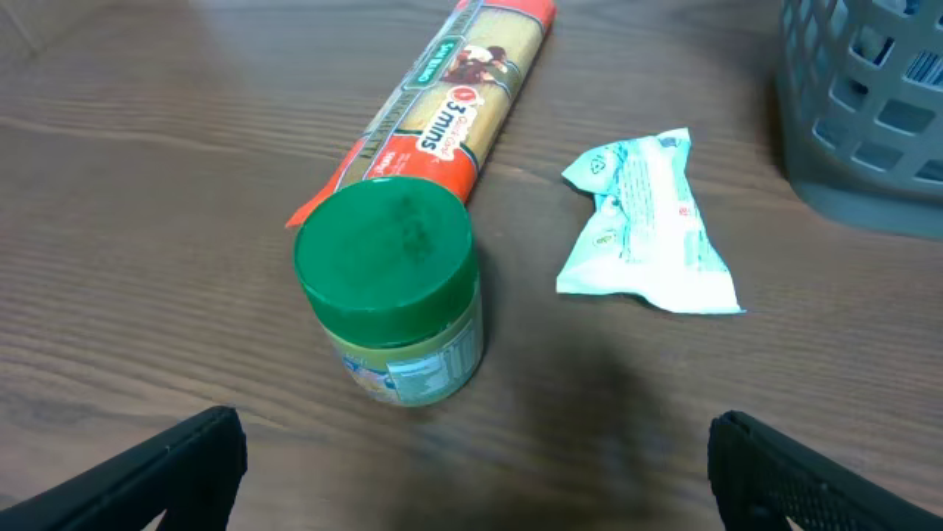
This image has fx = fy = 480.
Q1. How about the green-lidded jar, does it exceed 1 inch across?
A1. yes

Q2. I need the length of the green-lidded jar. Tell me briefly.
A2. That's around 3.8 inches.

